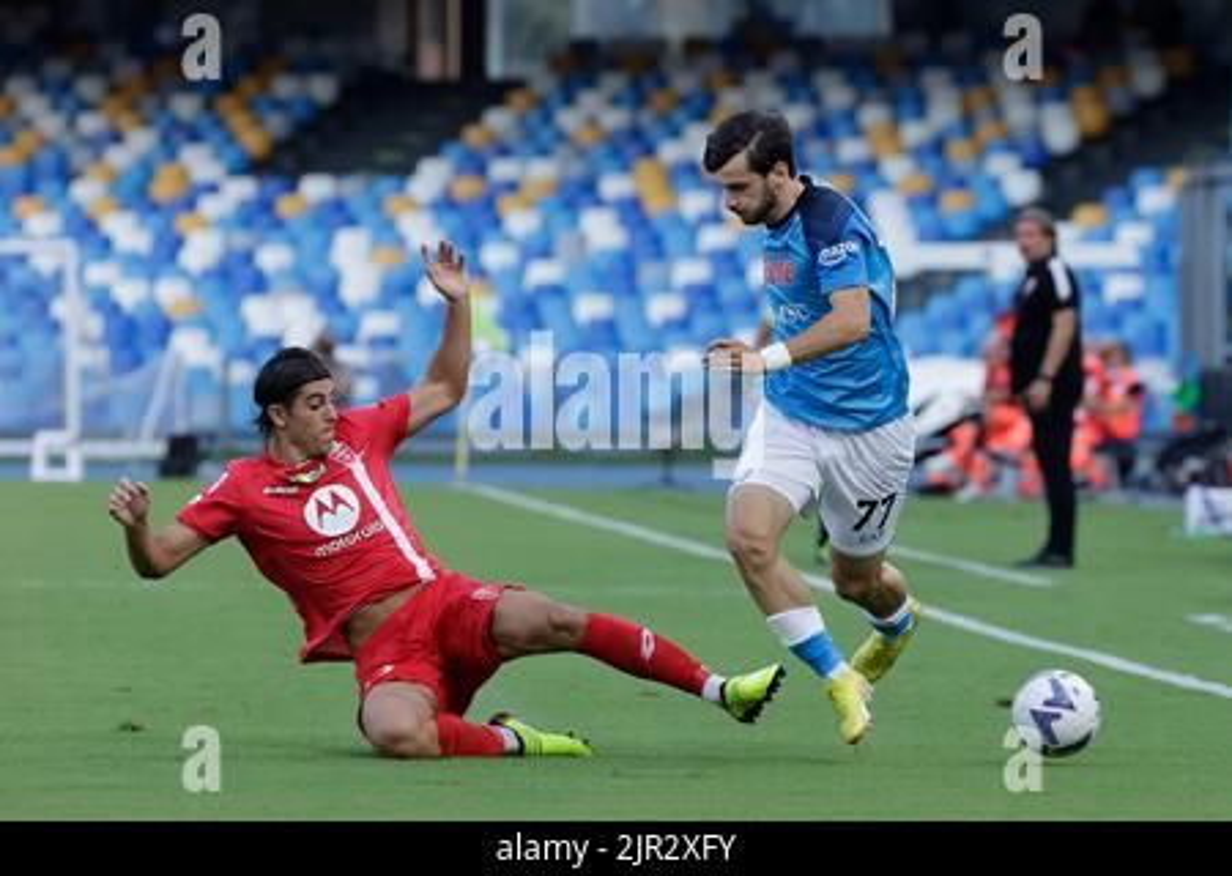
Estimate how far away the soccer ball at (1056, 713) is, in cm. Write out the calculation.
Edge pixels: (1011, 713), (1101, 713)
Actual span ≈ 27.7 cm
Span in the image = 1101 - 1011 = 90 px
Focal length ≈ 6170 px
Depth = focal length · actual span / span in the image = 6170 · 27.7 / 90 = 1899.0 cm
